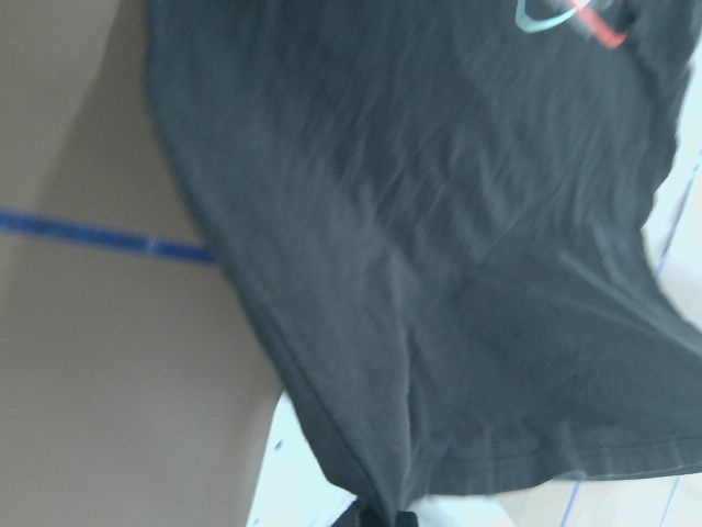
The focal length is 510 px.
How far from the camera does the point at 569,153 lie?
1.454ft

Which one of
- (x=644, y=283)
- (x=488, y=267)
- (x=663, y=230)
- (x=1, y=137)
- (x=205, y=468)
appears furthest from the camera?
(x=663, y=230)

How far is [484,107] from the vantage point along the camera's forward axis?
0.37 meters

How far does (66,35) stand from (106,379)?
0.581 feet

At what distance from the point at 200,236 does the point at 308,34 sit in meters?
0.13

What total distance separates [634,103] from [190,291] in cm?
46.2

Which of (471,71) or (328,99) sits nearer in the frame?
(328,99)

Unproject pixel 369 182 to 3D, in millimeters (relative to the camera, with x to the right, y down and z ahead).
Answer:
(11, -52, 318)

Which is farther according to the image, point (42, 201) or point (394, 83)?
point (394, 83)

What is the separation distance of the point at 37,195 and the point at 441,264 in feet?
0.81

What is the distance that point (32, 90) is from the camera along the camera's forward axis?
23.3 cm

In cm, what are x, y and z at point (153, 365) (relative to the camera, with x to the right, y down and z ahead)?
(-11.6, 5.7, 29.7)

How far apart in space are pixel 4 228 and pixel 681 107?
0.61 metres

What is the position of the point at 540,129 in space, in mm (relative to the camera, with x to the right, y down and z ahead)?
(152, -111, 412)

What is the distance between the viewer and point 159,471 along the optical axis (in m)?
0.32

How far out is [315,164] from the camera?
29.1cm

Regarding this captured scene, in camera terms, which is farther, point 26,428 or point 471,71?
point 471,71

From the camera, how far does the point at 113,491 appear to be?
310 mm

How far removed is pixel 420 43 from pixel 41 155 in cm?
22.6

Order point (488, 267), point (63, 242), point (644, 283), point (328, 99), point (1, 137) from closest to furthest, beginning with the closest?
point (1, 137) < point (63, 242) < point (328, 99) < point (488, 267) < point (644, 283)

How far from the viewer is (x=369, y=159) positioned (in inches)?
12.41

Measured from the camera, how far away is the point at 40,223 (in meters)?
0.25

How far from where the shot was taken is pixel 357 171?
0.31m
